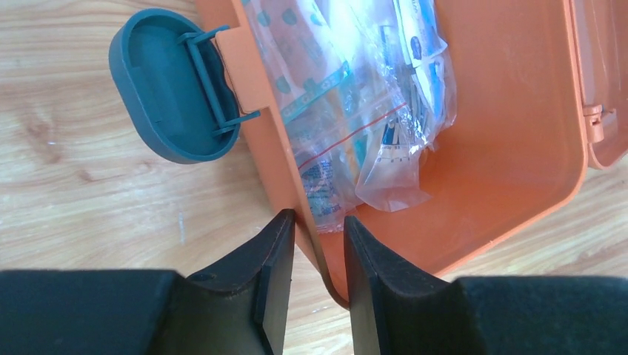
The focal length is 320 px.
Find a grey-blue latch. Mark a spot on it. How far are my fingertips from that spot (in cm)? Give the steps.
Where the fingertips would meet: pixel (318, 220), depth ≈ 14.9 cm
Grey-blue latch: pixel (166, 66), depth ≈ 10.6 cm
Forward = object depth − fingertip depth = 10.6 − 14.9 = -4.3 cm
Right of the fingertips ≈ -5.0 cm
Down from the fingertips ≈ -5.7 cm
Distance = √(forward² + right² + down²) = √((-4.3)² + (-5.0)² + (-5.7)²) = 8.7 cm
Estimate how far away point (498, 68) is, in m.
0.200
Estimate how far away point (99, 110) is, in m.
0.198
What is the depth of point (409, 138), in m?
0.218
